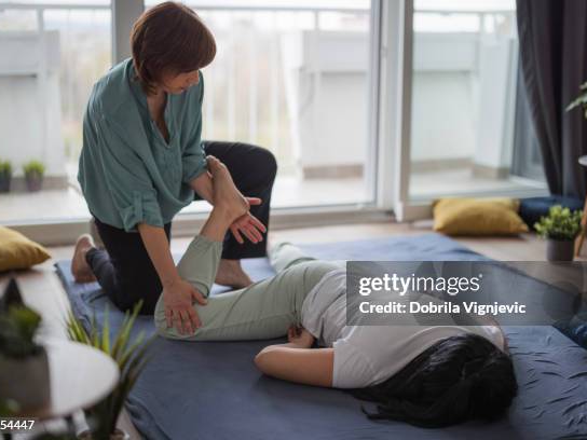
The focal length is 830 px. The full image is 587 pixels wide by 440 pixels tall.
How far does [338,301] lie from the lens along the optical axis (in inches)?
85.1

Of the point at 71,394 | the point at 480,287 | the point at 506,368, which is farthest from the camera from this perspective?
the point at 480,287

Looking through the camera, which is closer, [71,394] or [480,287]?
[71,394]

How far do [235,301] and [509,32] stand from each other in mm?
2420

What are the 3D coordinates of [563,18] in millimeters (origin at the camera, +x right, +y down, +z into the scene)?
(1236, -920, 3795)

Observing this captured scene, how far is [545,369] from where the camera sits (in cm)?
221

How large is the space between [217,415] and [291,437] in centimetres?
21

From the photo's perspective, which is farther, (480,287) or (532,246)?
(532,246)

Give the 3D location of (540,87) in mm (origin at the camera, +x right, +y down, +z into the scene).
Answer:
(1143, -613, 3849)

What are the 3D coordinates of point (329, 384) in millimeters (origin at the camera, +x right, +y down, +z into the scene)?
(90, 408, 2052)

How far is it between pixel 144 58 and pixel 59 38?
1626mm

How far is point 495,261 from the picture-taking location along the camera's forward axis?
322 cm

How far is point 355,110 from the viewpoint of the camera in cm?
485

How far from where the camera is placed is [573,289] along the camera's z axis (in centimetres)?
286

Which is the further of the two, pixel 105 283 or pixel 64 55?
pixel 64 55

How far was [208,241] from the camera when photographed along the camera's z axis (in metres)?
2.35

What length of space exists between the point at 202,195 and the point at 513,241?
1715 mm

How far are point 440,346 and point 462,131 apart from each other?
2415 millimetres

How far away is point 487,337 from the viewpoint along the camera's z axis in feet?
6.64

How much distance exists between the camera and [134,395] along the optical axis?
6.74 ft

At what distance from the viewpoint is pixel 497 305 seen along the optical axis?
2685 millimetres

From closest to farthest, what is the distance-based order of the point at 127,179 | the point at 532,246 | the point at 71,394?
the point at 71,394
the point at 127,179
the point at 532,246

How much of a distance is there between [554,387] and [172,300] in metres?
1.02
